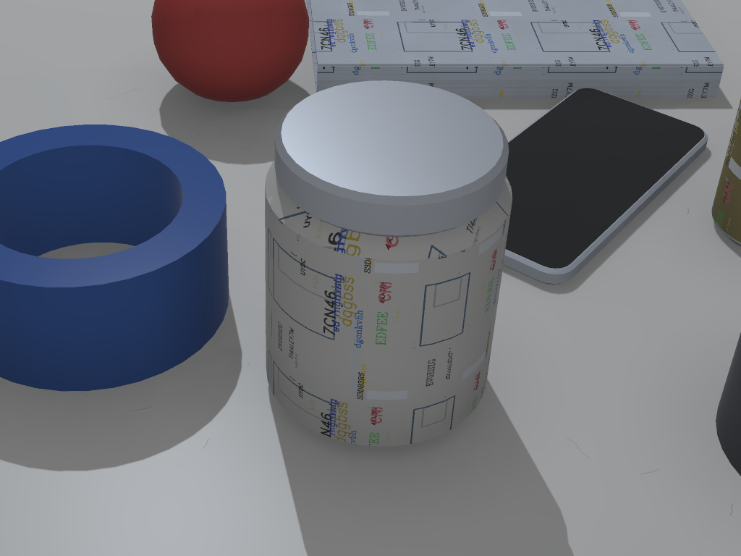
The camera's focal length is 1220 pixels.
Between the phone at (587, 179) and the spot at (367, 432), what's the distance? Round it.
approx. 20 centimeters
quick q: the spot at (439, 428) under 20 centimeters from the cam?
no
how about the jar at (383, 260), is it farther than 60 centimeters from the camera
no
In this picture, how far from the camera is the phone at (587, 179)? Round it.
approx. 56 centimeters
Compare the depth of the spot at (255, 63) and the spot at (367, 432). Which is farther?
the spot at (255, 63)
Would the spot at (519, 140) be more than 38 centimeters from the camera in this shot?
yes
